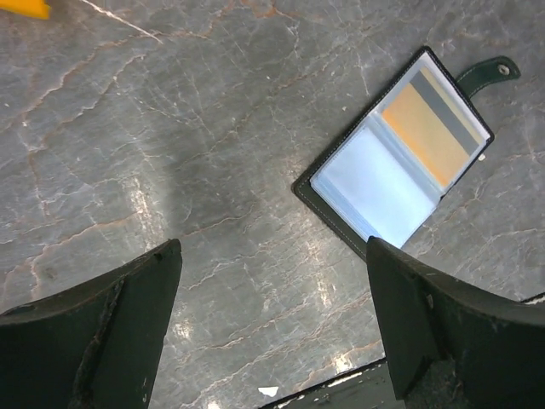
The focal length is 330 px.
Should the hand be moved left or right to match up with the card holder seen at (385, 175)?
right

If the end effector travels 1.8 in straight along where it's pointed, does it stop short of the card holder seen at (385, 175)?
yes

